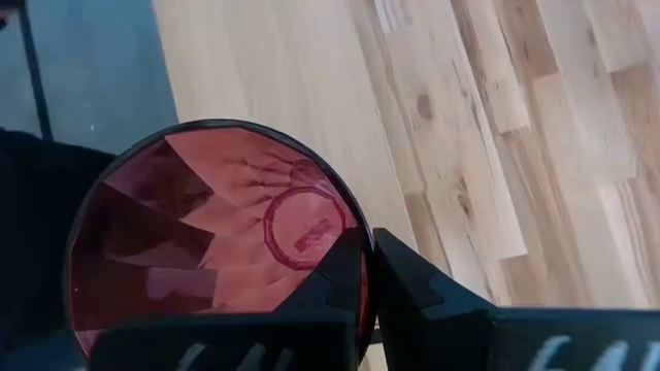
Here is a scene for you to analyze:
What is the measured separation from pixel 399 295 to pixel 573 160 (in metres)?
0.400

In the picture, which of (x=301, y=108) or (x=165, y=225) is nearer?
(x=165, y=225)

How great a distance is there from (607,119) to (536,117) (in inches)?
2.77

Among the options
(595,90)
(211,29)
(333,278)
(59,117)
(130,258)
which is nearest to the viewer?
(333,278)

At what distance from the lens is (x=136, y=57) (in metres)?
1.592

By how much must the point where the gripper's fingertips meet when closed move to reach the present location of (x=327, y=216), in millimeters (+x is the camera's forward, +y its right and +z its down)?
(15, -14, -7)

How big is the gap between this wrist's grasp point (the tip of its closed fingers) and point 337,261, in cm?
3.0

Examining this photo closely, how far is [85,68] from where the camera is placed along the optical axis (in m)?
1.681

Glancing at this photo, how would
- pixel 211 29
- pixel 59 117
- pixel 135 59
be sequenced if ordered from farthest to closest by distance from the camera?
pixel 59 117 > pixel 135 59 > pixel 211 29

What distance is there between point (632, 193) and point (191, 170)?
0.441 m

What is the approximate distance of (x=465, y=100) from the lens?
1.319ft

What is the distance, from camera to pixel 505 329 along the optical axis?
0.035 metres

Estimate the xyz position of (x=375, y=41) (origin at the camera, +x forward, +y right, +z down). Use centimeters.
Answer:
(43.2, 5.2, -18.9)

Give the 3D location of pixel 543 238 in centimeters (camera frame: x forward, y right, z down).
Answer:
(38.0, 23.9, 5.9)

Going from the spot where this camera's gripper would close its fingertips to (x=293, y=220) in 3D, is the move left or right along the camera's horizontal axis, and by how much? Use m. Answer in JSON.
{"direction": "left", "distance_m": 0.027}

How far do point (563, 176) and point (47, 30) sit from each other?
239.0cm

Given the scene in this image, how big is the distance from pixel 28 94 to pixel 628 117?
247.2 cm

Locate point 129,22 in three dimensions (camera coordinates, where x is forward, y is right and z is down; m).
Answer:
(1.604, -1.001, -0.801)

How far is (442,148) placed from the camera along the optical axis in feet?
1.342

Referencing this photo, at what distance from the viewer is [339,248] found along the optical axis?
89 millimetres

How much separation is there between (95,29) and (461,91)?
77.70 inches

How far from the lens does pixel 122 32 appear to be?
1.616 metres

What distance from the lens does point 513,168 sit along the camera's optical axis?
0.389 meters

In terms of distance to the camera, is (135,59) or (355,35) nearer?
(355,35)

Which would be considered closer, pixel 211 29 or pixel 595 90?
pixel 211 29

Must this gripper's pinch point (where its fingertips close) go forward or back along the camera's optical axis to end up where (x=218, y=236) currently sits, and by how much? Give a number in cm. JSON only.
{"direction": "forward", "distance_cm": 2.4}

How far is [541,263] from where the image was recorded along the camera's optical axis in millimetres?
381
